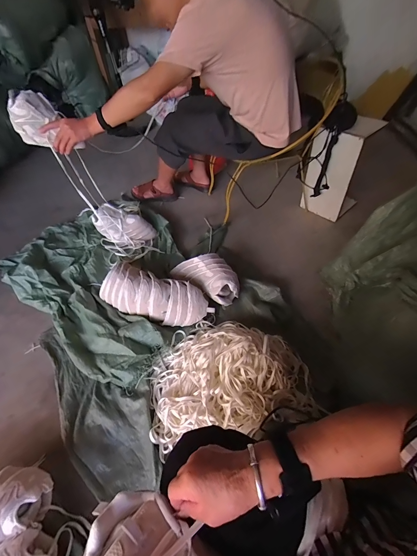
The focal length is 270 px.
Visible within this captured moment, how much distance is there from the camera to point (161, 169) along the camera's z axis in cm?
145.4

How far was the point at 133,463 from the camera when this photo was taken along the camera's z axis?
0.744 m

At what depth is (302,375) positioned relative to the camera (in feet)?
2.947

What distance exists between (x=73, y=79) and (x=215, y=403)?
103.73 inches

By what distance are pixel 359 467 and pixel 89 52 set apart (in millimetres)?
2916

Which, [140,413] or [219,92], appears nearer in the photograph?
[140,413]

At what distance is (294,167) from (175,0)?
101.0cm

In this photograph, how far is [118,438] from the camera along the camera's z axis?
78.5 cm

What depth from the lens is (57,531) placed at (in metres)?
0.640

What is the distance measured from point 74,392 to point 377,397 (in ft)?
2.818

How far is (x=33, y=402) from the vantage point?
876 millimetres

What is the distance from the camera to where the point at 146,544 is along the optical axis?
12.19 inches

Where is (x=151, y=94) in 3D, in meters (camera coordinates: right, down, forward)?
(-0.177, -0.566, 0.831)

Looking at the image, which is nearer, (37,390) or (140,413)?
(140,413)

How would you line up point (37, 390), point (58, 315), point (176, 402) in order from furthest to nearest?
1. point (58, 315)
2. point (37, 390)
3. point (176, 402)

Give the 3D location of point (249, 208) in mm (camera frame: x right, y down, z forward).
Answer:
(215, -363, 1414)

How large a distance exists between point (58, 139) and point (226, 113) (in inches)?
26.34

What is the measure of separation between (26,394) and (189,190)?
4.430 ft

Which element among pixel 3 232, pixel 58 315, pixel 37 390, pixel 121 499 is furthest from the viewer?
pixel 3 232

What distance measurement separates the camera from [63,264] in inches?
48.94

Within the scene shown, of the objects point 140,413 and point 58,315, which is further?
point 58,315

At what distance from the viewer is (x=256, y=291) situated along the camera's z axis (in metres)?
1.088

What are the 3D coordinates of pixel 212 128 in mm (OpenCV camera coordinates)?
(20, -654, 1183)
